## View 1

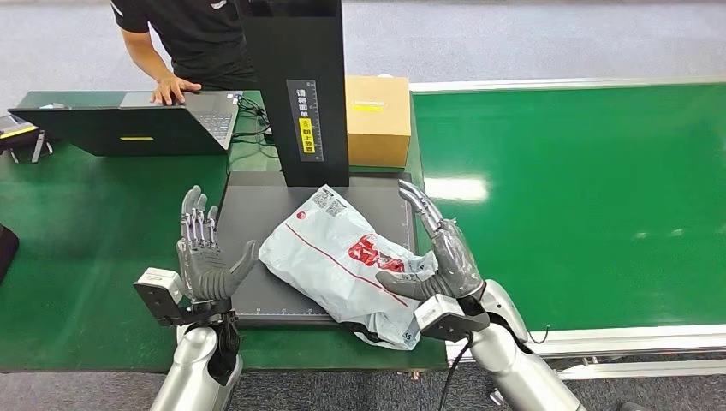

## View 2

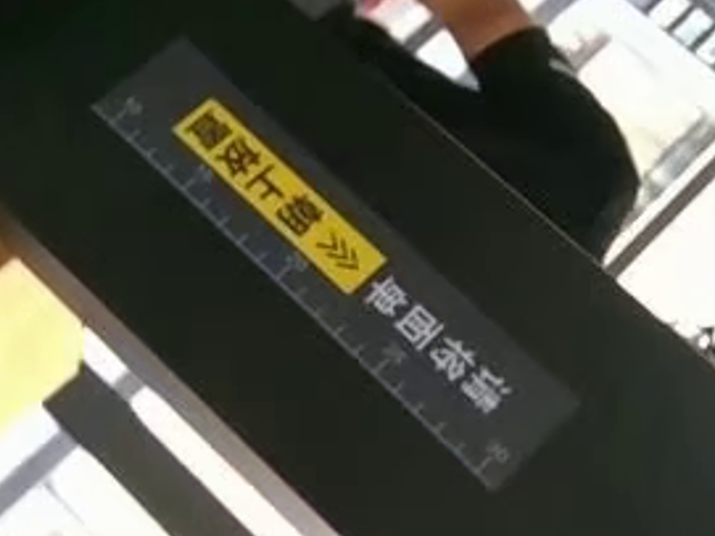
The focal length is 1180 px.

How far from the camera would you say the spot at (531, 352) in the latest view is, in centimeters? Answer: Approximately 35.2cm.
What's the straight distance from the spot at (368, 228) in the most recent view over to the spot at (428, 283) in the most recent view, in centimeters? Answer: Approximately 2.5cm.
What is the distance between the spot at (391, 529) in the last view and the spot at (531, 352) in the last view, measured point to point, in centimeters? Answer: Approximately 6.5cm.
